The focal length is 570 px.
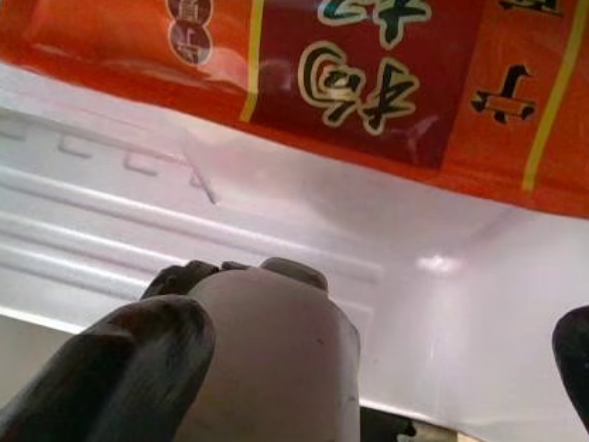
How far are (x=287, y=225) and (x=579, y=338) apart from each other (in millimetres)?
343

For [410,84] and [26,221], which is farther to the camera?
[26,221]

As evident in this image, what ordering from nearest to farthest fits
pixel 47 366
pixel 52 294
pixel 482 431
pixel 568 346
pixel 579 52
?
pixel 47 366 → pixel 568 346 → pixel 579 52 → pixel 482 431 → pixel 52 294

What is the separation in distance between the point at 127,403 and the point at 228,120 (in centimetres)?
9.4

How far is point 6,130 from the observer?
1.426ft

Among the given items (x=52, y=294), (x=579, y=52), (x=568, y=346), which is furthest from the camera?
(x=52, y=294)

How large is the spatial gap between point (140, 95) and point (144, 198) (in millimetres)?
289

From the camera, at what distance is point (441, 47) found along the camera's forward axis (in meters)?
0.131

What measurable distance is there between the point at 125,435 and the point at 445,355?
365 mm

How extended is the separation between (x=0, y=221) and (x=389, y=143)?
375 millimetres

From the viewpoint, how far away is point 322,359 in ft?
0.439

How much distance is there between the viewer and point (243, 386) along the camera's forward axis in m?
0.112

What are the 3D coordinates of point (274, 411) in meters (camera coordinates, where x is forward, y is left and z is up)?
(0.110, 0.004, -0.037)

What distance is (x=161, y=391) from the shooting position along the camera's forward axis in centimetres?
8.0

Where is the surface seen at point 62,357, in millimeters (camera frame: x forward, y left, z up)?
(69, 28, -17)

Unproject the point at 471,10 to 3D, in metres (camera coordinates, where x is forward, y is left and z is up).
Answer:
(0.129, -0.040, 0.047)

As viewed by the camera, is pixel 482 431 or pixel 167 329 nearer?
pixel 167 329

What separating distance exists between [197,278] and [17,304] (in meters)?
0.294

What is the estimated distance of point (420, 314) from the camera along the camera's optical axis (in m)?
0.417

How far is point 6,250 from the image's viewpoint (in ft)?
1.409

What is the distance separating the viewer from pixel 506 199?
0.142 meters

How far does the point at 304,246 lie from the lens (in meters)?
0.426

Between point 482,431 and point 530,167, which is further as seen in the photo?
point 482,431
